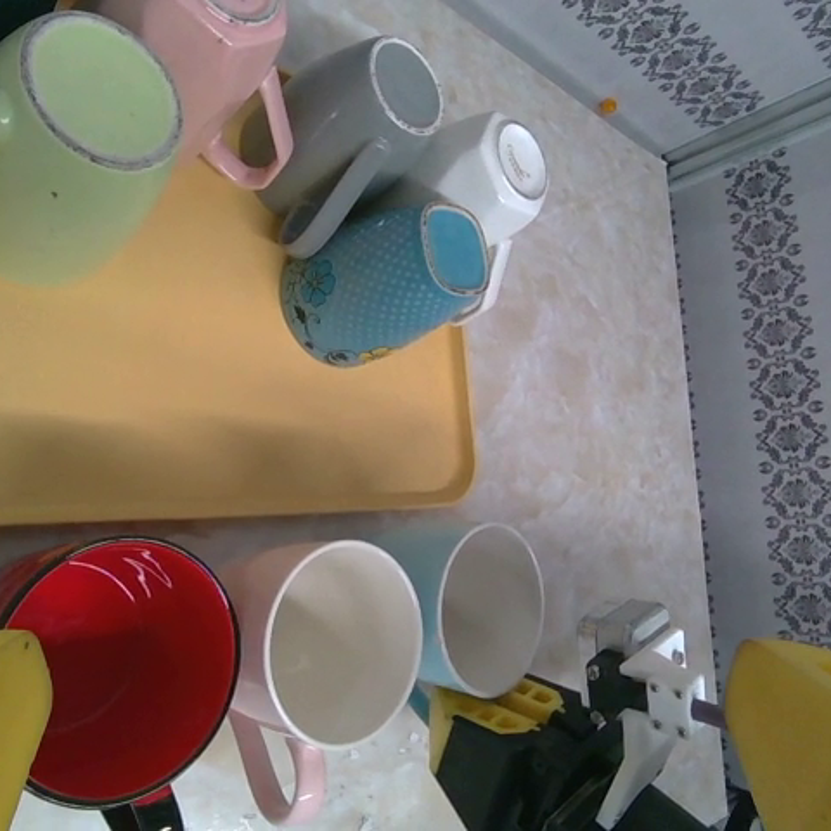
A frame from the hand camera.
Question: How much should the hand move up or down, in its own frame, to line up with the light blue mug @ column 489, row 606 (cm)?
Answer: Down: 18.2 centimeters.

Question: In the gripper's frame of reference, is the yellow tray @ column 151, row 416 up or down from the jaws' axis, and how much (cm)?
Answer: Down: 7.4 centimeters.

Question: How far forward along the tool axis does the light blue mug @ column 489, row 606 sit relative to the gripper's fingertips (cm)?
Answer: 22.0 centimeters.

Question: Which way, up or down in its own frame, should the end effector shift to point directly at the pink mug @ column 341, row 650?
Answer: Down.

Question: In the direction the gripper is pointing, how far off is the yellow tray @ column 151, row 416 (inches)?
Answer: 9.2 inches.

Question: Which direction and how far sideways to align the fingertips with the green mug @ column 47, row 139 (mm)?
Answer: Left: 113 millimeters.

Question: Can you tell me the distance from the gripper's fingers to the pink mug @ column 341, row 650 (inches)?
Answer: 9.4 inches.

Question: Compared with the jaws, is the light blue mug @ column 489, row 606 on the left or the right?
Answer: Right.

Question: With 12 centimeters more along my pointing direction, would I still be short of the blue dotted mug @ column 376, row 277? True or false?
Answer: True.

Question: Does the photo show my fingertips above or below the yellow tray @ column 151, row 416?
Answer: Below.

